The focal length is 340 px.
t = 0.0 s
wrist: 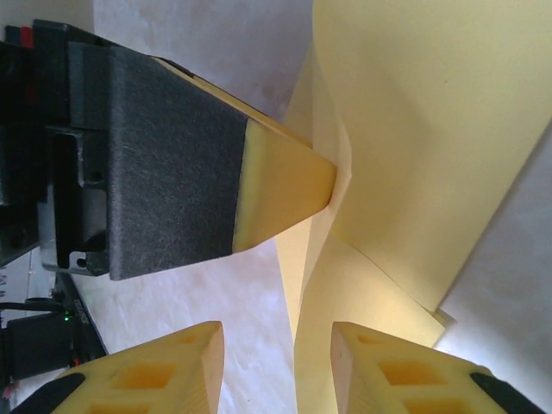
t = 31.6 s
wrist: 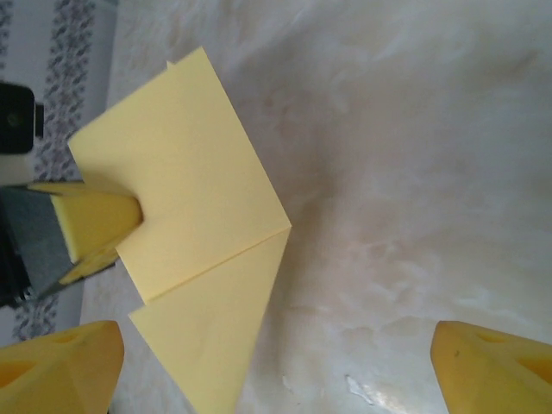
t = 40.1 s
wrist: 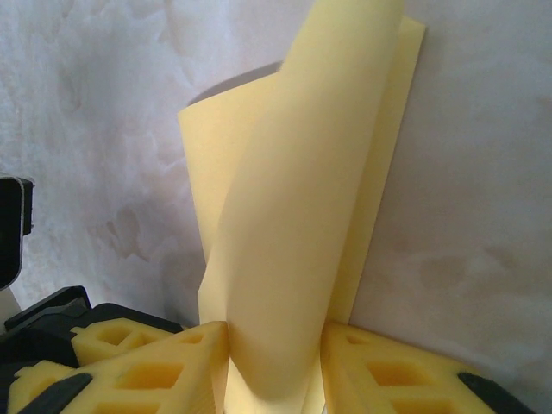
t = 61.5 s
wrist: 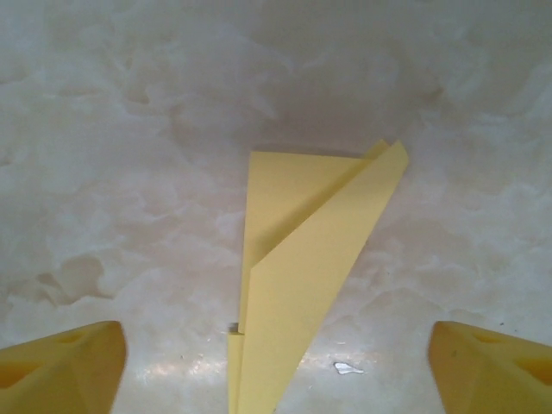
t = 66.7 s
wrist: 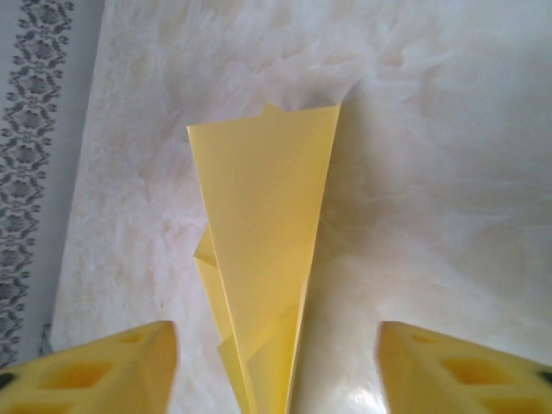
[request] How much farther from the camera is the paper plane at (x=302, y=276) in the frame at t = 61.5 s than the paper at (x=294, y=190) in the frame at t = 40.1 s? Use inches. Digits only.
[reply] 3.9
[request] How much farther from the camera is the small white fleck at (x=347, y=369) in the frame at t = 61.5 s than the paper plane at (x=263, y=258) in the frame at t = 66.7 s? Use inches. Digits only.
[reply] 1.4
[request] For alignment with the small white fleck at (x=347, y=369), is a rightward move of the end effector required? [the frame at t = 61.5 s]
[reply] yes
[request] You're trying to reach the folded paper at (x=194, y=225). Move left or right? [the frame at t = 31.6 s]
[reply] left
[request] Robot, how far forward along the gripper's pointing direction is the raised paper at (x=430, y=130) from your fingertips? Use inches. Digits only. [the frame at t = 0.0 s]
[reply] 1.7
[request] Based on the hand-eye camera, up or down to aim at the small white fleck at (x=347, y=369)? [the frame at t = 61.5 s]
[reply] down
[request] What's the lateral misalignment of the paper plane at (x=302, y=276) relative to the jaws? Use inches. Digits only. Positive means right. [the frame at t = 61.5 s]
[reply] 0.5
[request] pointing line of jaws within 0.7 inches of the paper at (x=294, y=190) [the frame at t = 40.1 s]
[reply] no
